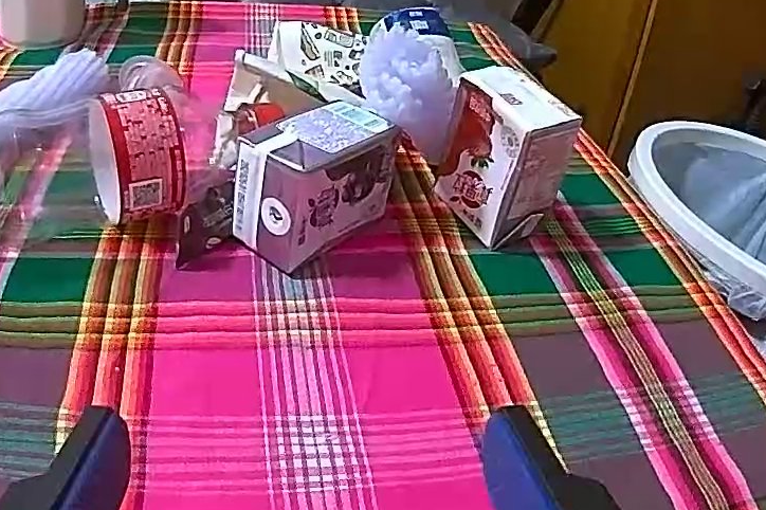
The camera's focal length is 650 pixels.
(1) Which image direction, right or left, takes a centred tool toward the red-and-white carton at column 505, row 156?
(A) right (B) left
Solution: A
(2) If you cut the picture in two and binned the half without the part of the red-and-white carton at column 505, row 156, which half, left or right, did you bin?
(A) right (B) left
Solution: B
